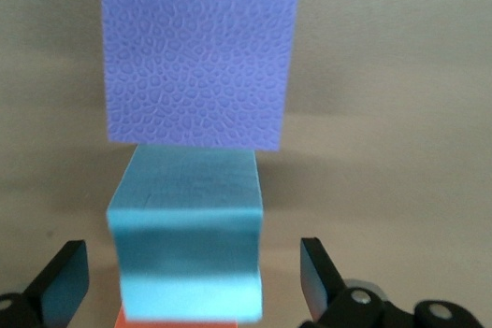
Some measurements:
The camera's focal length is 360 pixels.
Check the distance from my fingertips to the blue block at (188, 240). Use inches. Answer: 1.2 in
